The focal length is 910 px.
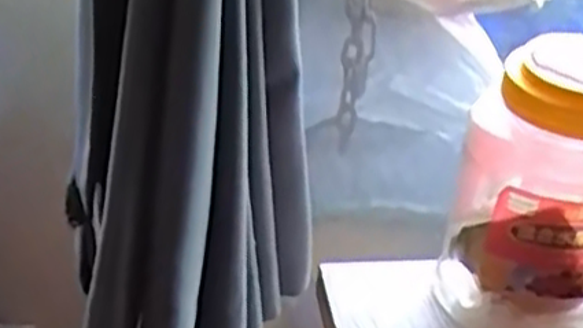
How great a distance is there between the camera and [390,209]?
1.320 meters

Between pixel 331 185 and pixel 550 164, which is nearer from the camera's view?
pixel 550 164

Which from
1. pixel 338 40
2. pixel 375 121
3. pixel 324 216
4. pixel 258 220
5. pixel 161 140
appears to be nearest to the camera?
pixel 161 140

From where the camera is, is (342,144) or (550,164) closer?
(550,164)

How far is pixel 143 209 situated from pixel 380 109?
1.897ft

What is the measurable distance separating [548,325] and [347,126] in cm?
55.3

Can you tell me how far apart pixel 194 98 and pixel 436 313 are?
0.665ft

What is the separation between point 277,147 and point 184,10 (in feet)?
0.507

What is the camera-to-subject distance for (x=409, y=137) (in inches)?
46.48

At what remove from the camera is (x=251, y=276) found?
0.668 metres

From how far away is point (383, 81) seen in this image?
1090 mm

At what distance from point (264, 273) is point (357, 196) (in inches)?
23.13

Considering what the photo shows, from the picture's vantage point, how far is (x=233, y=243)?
63.8 cm

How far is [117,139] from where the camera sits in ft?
1.851

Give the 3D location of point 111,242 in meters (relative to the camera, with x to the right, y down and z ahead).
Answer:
(-0.115, 0.050, 0.585)

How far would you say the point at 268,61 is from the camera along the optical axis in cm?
62.4

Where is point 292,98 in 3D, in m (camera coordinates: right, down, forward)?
(0.001, -0.048, 0.666)

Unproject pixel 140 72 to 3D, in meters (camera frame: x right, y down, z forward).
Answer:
(-0.090, -0.055, 0.548)

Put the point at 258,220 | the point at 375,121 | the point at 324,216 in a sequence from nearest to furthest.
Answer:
the point at 258,220
the point at 375,121
the point at 324,216

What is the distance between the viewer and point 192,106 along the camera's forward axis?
22.34 inches

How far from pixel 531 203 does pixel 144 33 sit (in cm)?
24.3

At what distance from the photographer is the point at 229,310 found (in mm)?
667

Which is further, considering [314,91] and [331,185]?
[331,185]
